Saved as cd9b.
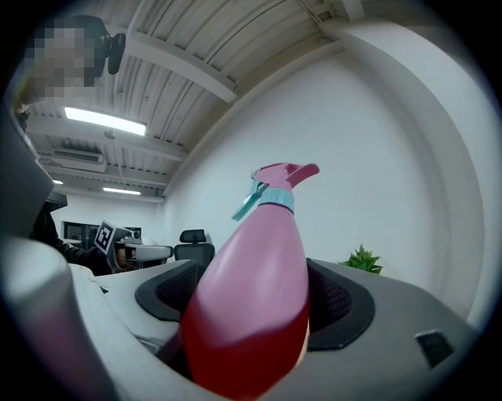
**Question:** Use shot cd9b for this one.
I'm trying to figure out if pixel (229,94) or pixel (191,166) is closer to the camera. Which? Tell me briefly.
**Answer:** Pixel (229,94), it seems.

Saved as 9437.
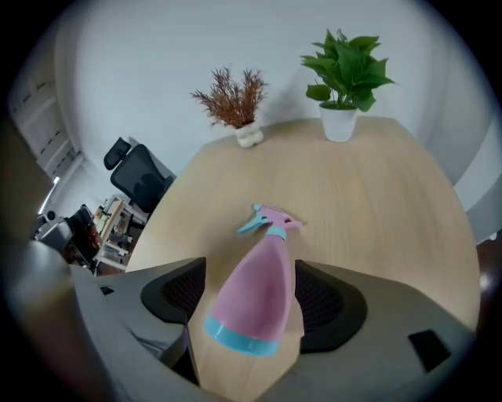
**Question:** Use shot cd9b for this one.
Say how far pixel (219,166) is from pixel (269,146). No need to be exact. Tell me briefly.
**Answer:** That's roughly 1.0 meters.

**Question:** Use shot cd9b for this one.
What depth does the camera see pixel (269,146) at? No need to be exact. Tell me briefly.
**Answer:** That's 1.4 meters.

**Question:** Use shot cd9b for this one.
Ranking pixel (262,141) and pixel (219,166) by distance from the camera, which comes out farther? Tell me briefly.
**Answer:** Pixel (219,166), it's more distant.

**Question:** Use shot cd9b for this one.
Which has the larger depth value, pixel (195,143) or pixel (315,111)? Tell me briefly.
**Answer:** Probably pixel (195,143).

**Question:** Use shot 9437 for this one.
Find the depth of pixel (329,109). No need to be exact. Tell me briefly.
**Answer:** About 0.2 meters from the camera.

